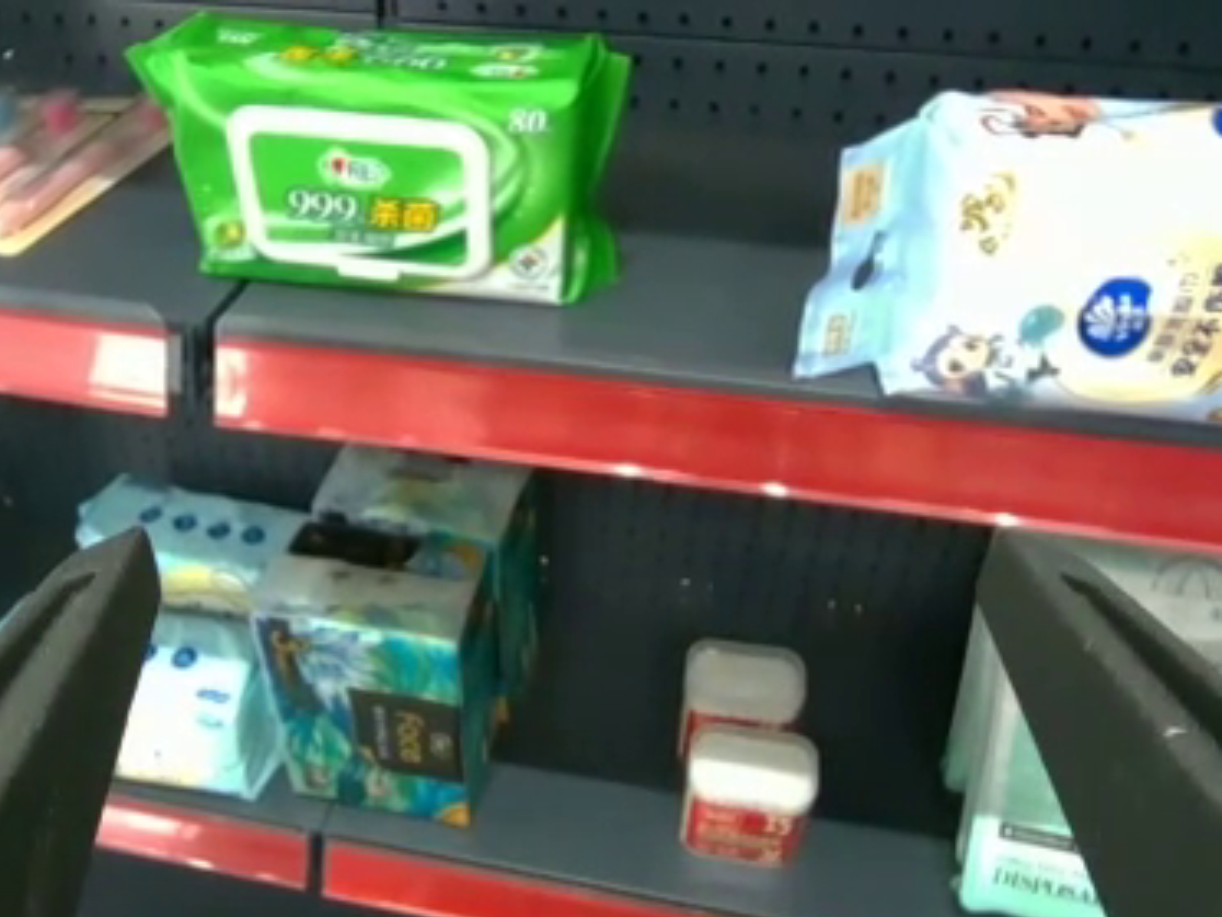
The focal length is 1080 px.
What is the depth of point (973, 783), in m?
0.708
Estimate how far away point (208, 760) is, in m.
0.715
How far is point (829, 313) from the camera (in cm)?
43.1
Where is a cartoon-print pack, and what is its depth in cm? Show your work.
Pixel: (1177, 261)
Edge pixels: (1162, 415), (1187, 107)
Size in the image = sqrt((1187 - 1162)^2 + (415 - 107)^2) = 309 px
Physical size ≈ 10.9 cm
Distance from the camera = focal length * physical size / size in the image = 1080 * 10.9 / 309 = 38.1 cm
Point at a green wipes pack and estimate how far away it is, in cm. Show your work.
Pixel: (389, 152)
Edge pixels: (176, 146), (603, 171)
Size in the image = sqrt((603 - 176)^2 + (171 - 146)^2) = 428 px
Physical size ≈ 18.6 cm
Distance from the camera = focal length * physical size / size in the image = 1080 * 18.6 / 428 = 46.9 cm
